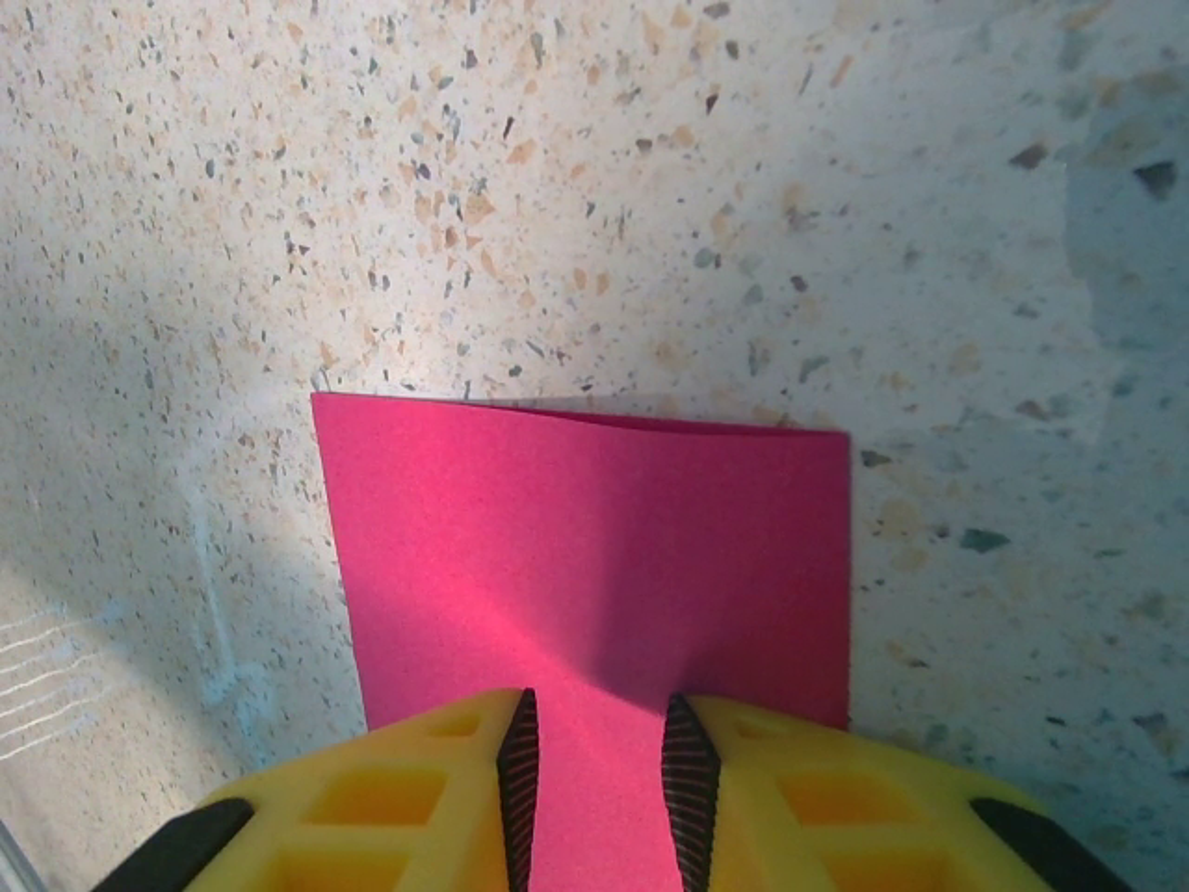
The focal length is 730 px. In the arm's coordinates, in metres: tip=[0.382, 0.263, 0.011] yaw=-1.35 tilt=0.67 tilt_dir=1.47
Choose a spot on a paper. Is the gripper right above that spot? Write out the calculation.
Paper: pixel (608, 565)
Where the gripper would land: (630, 705)
Gap right in the image: about -0.003 m
Gap up in the image: about 0.019 m
Image right, in the arm's axes = (cos(yaw), sin(yaw)) = (cos(-1.35), sin(-1.35)) = (0.219, -0.976)
Image up, in the arm's axes = (-sin(yaw), cos(yaw)) = (0.976, 0.219)
Move = gap right * image right + gap up * image up = -0.003 * (0.219, -0.976) + 0.019 * (0.976, 0.219) = (0.018, 0.007) m
New position = tip + move = (0.382, 0.263) + (0.018, 0.007) = (0.400, 0.270) m
Distance to move = sqrt(0.018^2 + 0.007^2) = 0.019 m
Lined up (within 0.02 m)? 0.019 < 0.02, so yes
